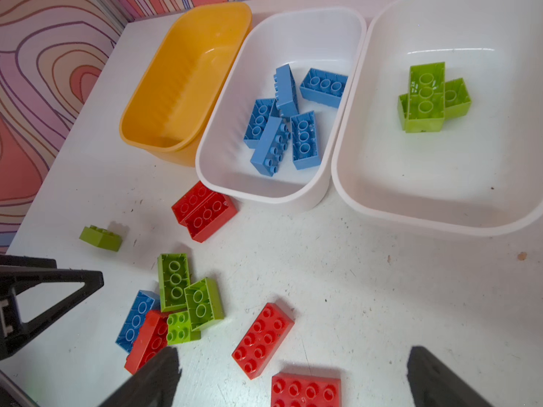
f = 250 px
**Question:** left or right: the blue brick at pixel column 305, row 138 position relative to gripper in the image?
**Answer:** right

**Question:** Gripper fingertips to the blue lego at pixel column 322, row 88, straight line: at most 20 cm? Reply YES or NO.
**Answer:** NO

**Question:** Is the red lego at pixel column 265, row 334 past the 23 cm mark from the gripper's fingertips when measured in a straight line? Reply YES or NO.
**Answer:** NO

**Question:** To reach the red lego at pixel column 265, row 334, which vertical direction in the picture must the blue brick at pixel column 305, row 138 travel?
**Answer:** down

